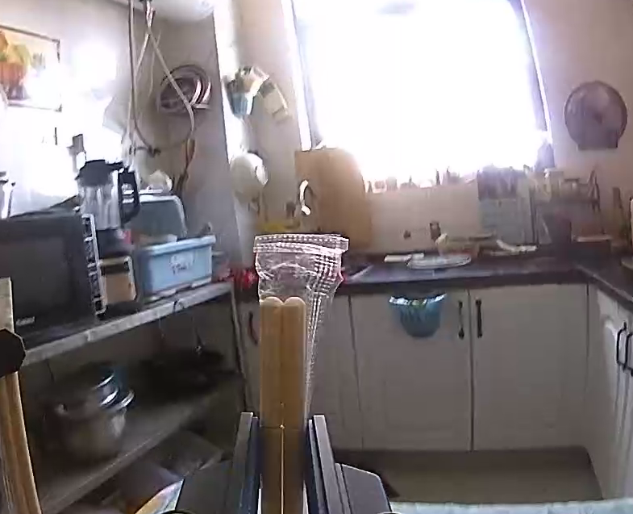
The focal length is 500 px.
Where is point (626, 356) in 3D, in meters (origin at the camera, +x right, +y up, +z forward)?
(0.768, -0.220, 1.027)

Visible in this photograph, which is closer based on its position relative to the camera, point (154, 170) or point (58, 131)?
point (58, 131)

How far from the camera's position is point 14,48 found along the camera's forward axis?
1.316 metres

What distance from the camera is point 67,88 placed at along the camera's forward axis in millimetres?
1553

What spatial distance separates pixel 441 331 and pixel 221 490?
1.592 meters

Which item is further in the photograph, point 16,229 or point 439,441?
point 439,441

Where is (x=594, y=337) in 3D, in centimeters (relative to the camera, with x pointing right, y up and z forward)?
(89.4, -23.3, 139.0)

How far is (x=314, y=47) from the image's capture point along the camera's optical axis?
91.30 inches

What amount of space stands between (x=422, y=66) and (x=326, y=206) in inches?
31.87

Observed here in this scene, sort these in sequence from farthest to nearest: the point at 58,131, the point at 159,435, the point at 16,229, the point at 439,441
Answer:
the point at 439,441 > the point at 58,131 > the point at 159,435 > the point at 16,229

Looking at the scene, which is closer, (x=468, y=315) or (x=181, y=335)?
(x=468, y=315)

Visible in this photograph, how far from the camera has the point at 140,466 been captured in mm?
1317

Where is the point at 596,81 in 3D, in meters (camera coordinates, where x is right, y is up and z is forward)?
(1.221, 0.791, 1.818)

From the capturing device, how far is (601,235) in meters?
1.731

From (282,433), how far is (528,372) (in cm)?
162.8

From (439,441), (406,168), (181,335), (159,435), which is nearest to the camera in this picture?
(159,435)

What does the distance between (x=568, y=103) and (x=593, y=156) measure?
24.5 centimetres

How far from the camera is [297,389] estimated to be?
0.107 m

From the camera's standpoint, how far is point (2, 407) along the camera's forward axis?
17.2 cm

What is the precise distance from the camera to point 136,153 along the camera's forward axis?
6.254 feet

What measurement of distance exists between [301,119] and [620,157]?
1459 millimetres

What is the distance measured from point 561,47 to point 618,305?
1335 millimetres

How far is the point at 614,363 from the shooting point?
1168 millimetres
